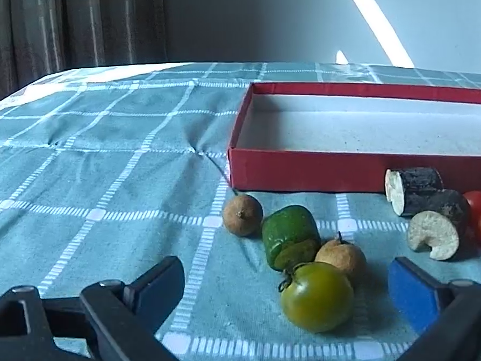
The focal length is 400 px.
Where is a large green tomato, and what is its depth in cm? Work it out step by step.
Pixel: (317, 296)
Edges: (299, 328), (340, 269)
Span in pixels = sqrt((340 - 299)**2 + (328 - 269)**2) = 72 px
Real span ~ 3.4 cm
Distance = focal length * real span / span in pixels = 400 * 3.4 / 72 = 18.9 cm
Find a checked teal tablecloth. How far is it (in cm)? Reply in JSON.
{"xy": [32, 169], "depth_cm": 32.0}
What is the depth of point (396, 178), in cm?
27.1
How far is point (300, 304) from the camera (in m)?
0.174
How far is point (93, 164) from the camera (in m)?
0.333
